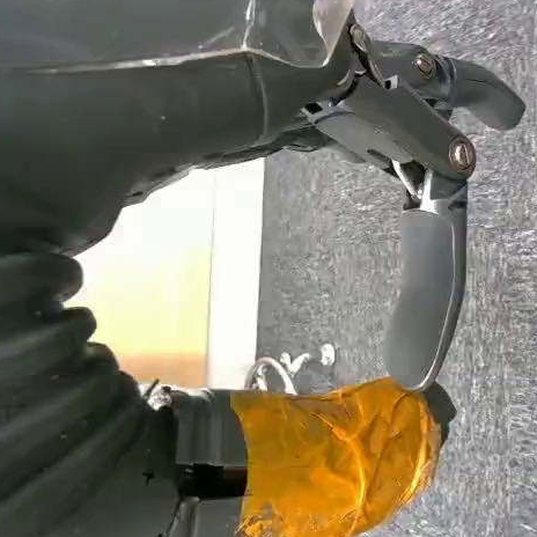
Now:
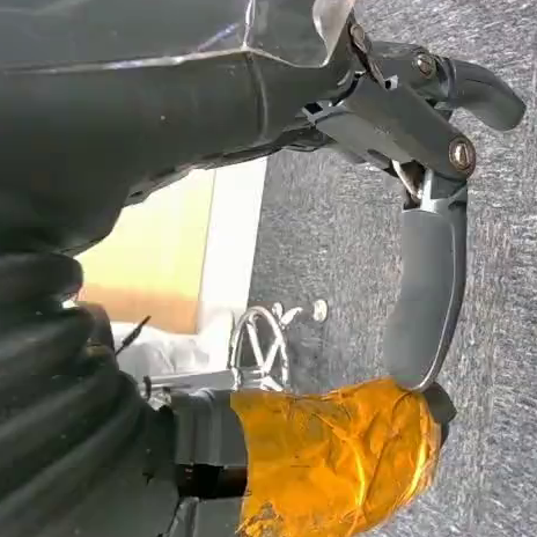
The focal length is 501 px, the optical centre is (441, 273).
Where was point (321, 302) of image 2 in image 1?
[328, 346]
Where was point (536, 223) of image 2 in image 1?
[529, 239]
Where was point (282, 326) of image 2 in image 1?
[292, 375]
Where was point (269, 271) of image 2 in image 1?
[274, 322]
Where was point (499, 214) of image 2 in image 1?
[492, 235]
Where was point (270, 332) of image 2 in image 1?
[280, 382]
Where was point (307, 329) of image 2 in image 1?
[316, 375]
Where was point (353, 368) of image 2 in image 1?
hidden
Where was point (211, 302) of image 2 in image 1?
[219, 360]
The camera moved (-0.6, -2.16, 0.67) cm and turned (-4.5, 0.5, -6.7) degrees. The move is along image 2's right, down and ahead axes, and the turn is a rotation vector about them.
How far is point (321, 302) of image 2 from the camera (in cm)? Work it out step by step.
Match in image 1: (328, 346)
Lens distortion: small
With the camera's turn undone = (328, 346) rotated by (4.5, -0.5, 6.7) degrees = (319, 293)
Parallax in y = 293 - 302 = -9 px, too small to triangulate
Depth by eye ~ 111.6 cm
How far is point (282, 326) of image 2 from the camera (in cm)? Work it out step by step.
Match in image 1: (292, 375)
Lens distortion: small
With the camera's turn undone = (292, 375) rotated by (4.5, -0.5, 6.7) degrees = (280, 317)
Parallax in y = 317 - 326 = -9 px, too small to triangulate
Depth by eye ~ 121.6 cm
